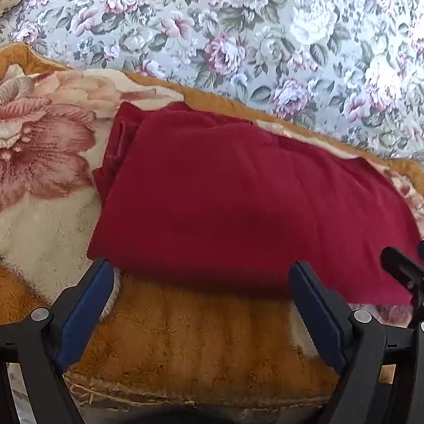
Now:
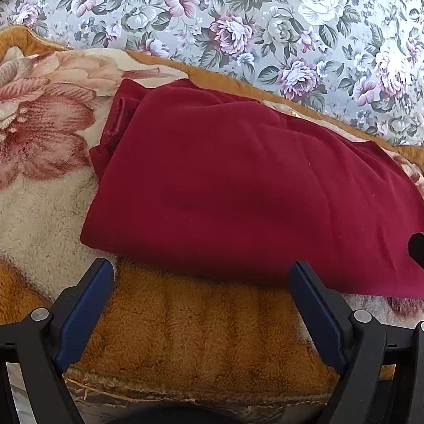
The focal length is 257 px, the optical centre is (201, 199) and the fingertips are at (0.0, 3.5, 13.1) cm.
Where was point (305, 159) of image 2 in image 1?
[294, 178]
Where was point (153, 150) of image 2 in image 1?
[152, 172]
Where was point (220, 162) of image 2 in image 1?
[214, 184]
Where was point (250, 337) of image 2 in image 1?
[244, 344]
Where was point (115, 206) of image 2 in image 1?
[119, 225]
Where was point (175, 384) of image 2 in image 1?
[176, 387]
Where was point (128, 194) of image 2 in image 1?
[131, 214]
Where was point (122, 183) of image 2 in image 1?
[125, 203]
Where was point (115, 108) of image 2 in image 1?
[116, 131]
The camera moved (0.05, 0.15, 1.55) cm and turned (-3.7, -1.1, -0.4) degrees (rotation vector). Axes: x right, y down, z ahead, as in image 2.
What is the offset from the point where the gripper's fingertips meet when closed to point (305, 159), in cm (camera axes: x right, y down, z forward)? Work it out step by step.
Match in image 1: (294, 178)
Lens distortion: small
With the camera's turn undone = (294, 178) rotated by (3.7, 1.1, 0.4) degrees = (301, 162)
Disparity in x = 301 - 305 = -4 px, too small to triangulate
Depth: about 23.5 cm
Right of the camera: about 10.2 cm
Down from the camera: about -3.9 cm
Offset = (right, down, depth) - fingertips = (10.2, -3.9, 23.5) - (0.0, 3.5, 13.1) = (10.2, -7.4, 10.4) cm
Between the fingers? no
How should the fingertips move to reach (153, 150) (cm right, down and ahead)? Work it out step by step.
Match in image 1: (152, 172)
Lens distortion: small
With the camera's turn undone = (152, 172) rotated by (3.7, 1.1, 0.4) degrees = (157, 155)
Disparity in y = 155 - 150 = 5 px, too small to triangulate
Depth: about 18.3 cm
Right of the camera = (x - centre x) * depth / focal length = (153 - 201) * 18.3 / 257 = -3.4 cm
Down from the camera = (y - centre y) * depth / focal length = (150 - 199) * 18.3 / 257 = -3.5 cm
Offset = (right, down, depth) - fingertips = (-3.4, -3.5, 18.3) - (0.0, 3.5, 13.1) = (-3.4, -7.0, 5.2) cm
Between the fingers? no
